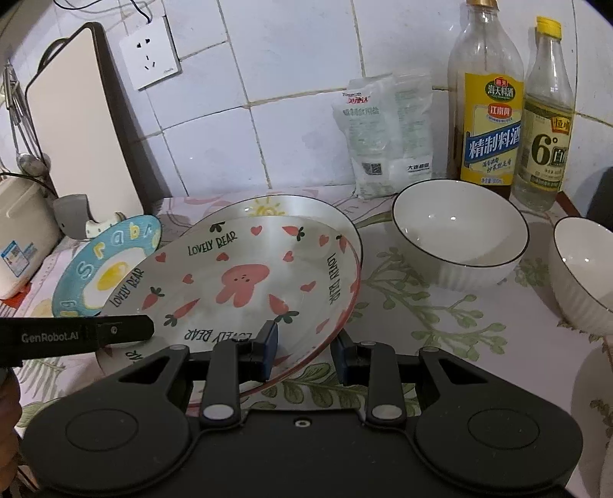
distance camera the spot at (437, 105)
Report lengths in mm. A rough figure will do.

275

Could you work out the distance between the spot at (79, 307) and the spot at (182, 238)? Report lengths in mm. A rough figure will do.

214

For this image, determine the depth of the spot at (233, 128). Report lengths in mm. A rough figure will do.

354

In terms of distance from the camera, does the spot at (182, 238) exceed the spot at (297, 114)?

no

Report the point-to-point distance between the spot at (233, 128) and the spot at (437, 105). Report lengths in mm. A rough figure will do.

269

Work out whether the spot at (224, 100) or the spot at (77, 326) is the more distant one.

spot at (224, 100)

